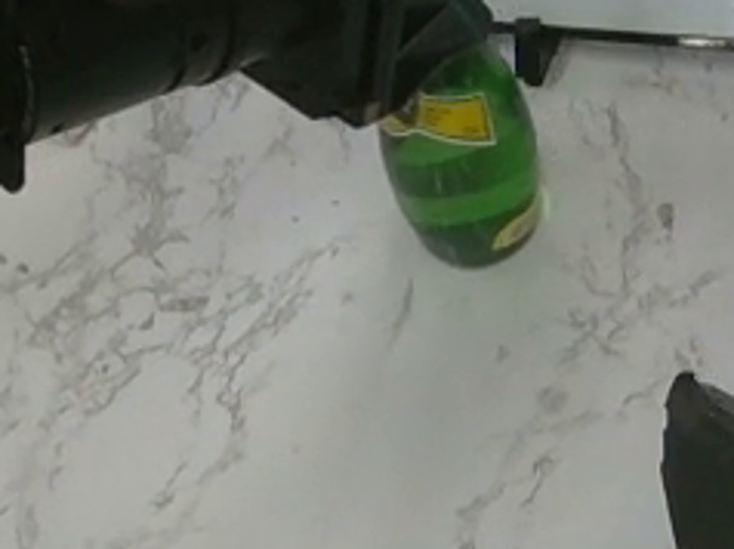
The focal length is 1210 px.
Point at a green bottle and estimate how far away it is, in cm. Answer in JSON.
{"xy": [470, 168], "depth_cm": 50.0}
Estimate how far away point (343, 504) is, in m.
0.527
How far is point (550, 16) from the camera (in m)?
0.610
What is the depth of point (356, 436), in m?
0.543
